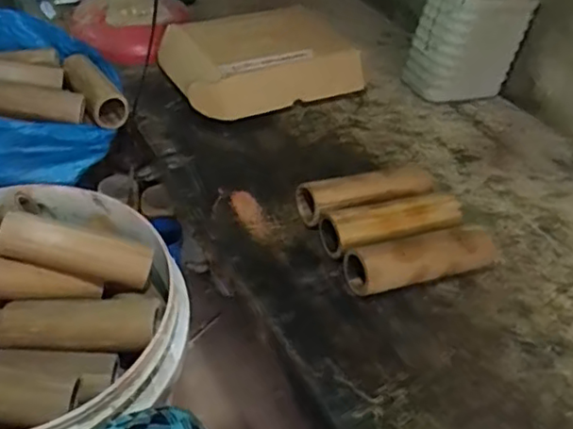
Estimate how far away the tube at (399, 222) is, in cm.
77.2
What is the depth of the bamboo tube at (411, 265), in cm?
72.7
